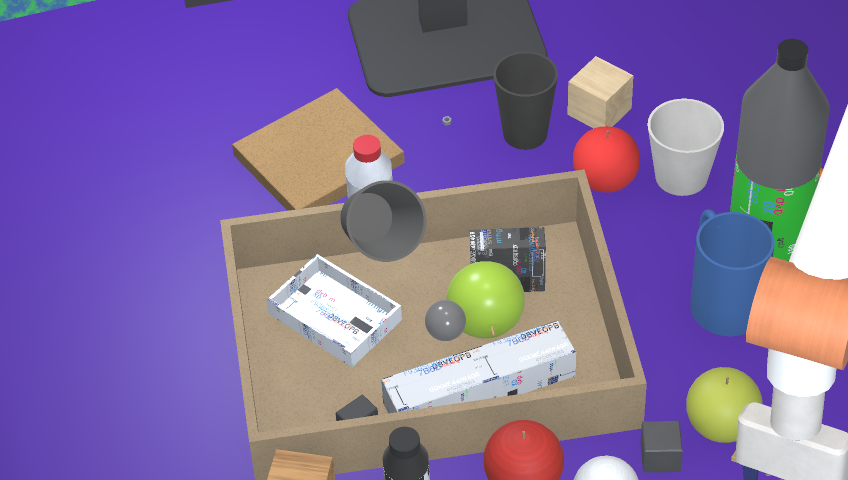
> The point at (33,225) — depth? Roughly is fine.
approximately 241 centimeters
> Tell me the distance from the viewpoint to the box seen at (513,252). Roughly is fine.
approximately 227 centimeters
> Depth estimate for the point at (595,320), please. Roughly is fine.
approximately 229 centimeters
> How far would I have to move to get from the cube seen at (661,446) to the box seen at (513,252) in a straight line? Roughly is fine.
approximately 27 centimeters
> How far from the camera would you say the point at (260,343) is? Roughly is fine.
approximately 229 centimeters
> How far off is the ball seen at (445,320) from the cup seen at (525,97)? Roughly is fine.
approximately 32 centimeters
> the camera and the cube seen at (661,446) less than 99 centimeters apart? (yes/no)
no
